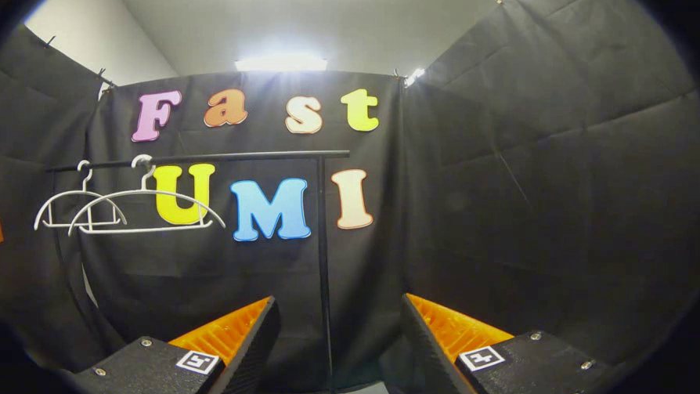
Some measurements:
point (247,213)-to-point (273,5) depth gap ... 0.659 m.
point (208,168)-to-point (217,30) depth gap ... 0.934 m.
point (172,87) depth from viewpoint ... 1.007 m.
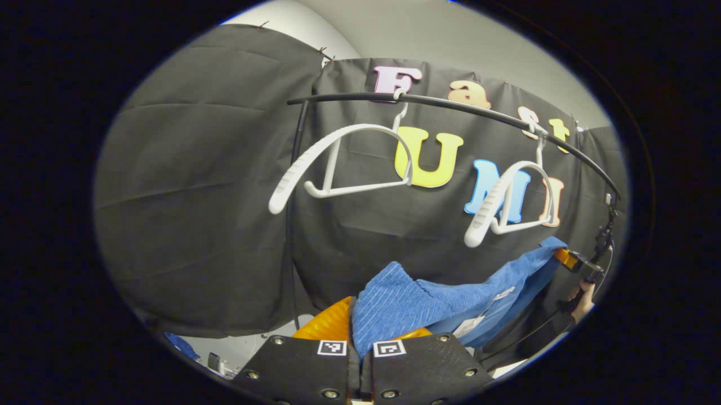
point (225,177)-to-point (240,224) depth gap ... 0.094 m.
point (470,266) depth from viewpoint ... 0.701 m.
